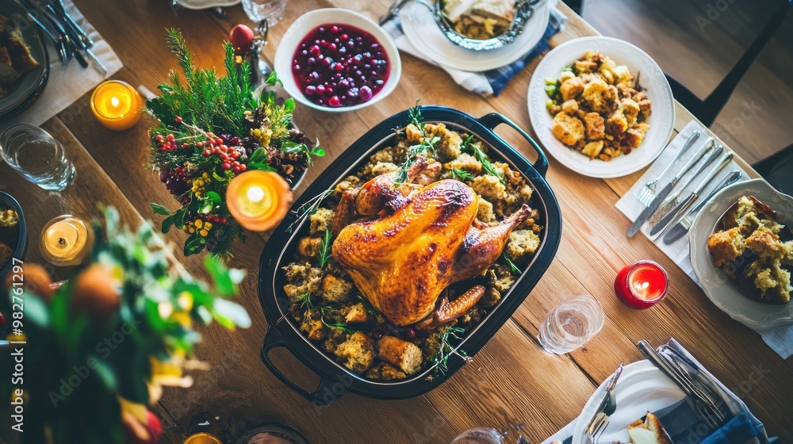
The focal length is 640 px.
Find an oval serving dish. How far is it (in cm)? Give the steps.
Position in the image: (473, 337)
Edge pixels: (270, 370), (537, 147)
Apparent size = sqrt((537 - 270)**2 + (370 - 147)**2) = 348 px
Real size ~ 52.4 cm
Depth = focal length * real size / apparent size = 640 * 52.4 / 348 = 96.4 cm
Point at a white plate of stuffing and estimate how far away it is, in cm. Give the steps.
Position in the image: (647, 88)
Edge pixels: (533, 74), (671, 137)
Apparent size = sqrt((671 - 533)**2 + (137 - 74)**2) = 152 px
Real size ~ 26.7 cm
Depth = focal length * real size / apparent size = 640 * 26.7 / 152 = 112.4 cm
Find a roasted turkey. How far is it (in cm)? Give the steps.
Position in the image: (415, 245)
Edge pixels: (331, 229), (496, 258)
Apparent size = sqrt((496 - 331)**2 + (258 - 229)**2) = 168 px
Real size ~ 24.5 cm
Depth = focal length * real size / apparent size = 640 * 24.5 / 168 = 93.3 cm
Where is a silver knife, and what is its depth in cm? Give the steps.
Position in the image: (660, 197)
Edge pixels: (628, 236), (703, 147)
Apparent size = sqrt((703 - 628)**2 + (236 - 147)**2) = 116 px
Real size ~ 20.2 cm
Depth = focal length * real size / apparent size = 640 * 20.2 / 116 = 111.4 cm
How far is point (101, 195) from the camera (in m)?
1.111
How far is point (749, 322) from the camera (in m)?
1.055
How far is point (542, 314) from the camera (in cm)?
110.5
